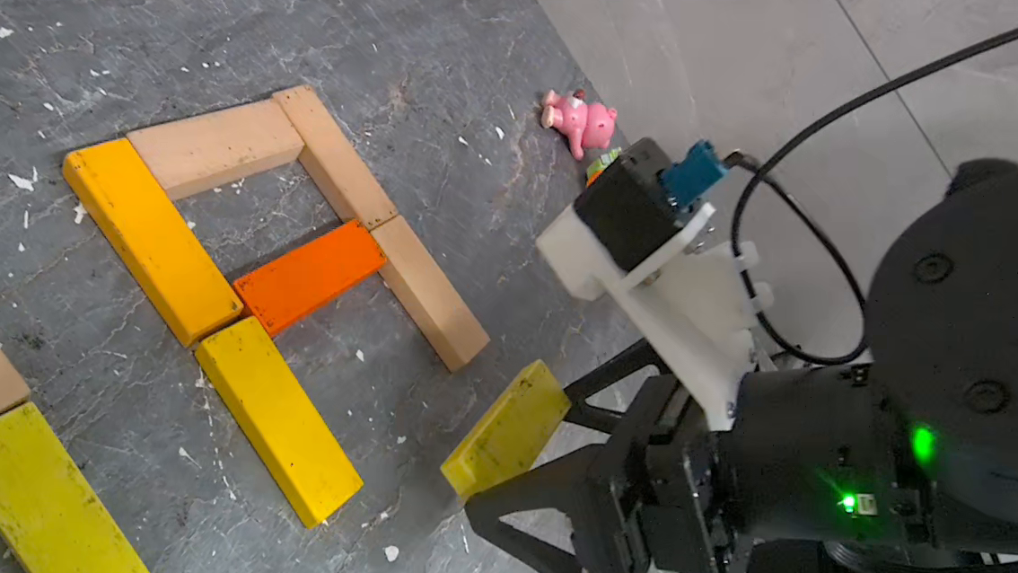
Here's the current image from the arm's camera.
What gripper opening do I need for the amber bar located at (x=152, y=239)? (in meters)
0.032 meters
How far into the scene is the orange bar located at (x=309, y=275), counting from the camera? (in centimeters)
30.6 centimeters
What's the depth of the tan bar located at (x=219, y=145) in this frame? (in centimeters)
30.3 centimeters
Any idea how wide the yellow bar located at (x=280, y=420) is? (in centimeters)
3.2 centimeters
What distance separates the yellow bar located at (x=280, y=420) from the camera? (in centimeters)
26.7 centimeters
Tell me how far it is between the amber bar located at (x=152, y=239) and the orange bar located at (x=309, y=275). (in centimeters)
7.4 centimeters
